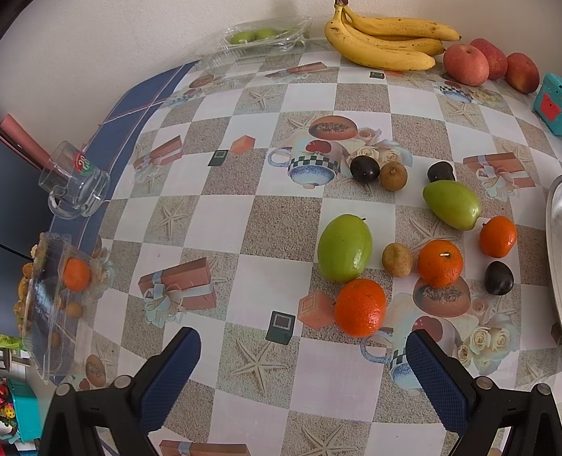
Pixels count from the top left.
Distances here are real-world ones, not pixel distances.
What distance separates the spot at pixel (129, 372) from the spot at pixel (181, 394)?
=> 77mm
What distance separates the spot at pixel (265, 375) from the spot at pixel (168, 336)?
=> 104mm
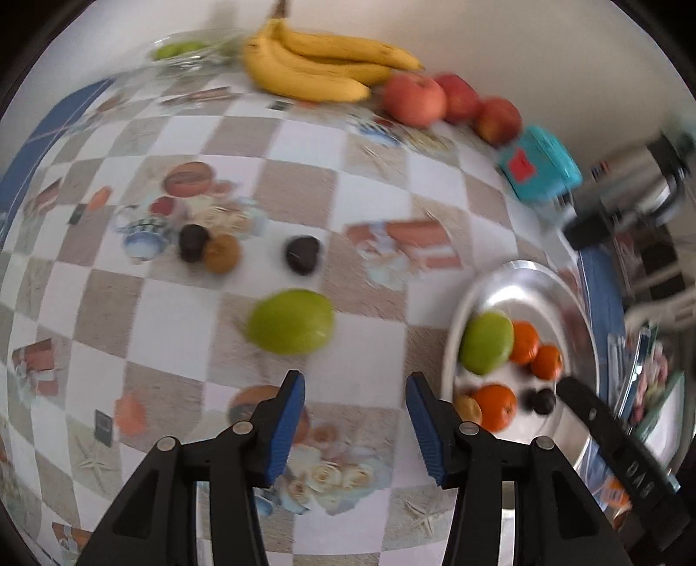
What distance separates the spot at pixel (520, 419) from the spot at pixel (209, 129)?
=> 411mm
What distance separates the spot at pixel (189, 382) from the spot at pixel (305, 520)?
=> 122mm
